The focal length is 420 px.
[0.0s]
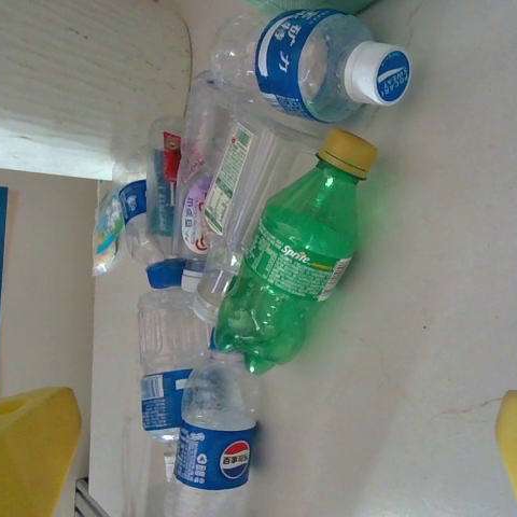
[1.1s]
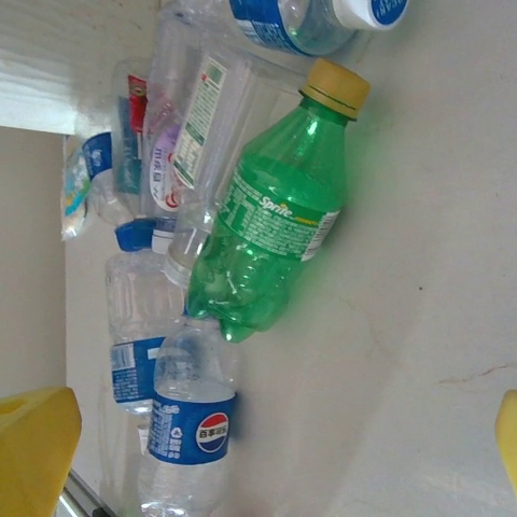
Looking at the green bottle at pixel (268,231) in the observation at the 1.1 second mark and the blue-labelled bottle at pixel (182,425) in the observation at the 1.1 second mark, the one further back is the blue-labelled bottle.
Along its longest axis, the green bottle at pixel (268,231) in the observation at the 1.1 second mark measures 15.5 cm.
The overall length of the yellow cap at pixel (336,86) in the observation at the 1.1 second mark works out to 2.9 cm.
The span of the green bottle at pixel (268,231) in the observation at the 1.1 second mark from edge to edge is 5.7 cm.
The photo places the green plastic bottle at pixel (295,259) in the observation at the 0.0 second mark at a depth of 23.4 cm.
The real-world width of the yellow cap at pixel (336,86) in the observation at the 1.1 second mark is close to 1.9 cm.
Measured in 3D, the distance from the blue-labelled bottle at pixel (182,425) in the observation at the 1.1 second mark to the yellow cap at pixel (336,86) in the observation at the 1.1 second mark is 22.0 cm.
